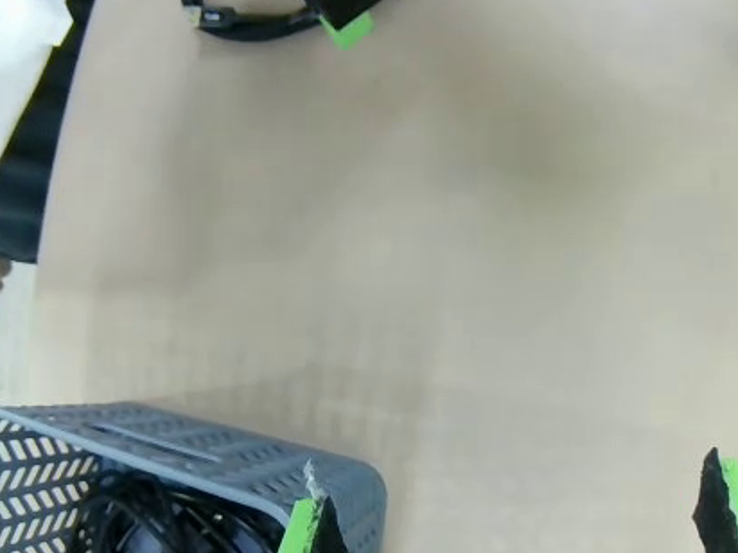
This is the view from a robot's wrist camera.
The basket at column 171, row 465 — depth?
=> Approx. 256 mm
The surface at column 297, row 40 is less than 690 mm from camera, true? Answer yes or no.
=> Yes
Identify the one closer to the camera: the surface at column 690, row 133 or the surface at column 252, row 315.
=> The surface at column 690, row 133
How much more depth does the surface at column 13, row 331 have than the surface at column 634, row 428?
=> Approx. 1356 mm
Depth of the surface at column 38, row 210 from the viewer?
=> Approx. 496 mm
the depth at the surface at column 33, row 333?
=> Approx. 447 mm
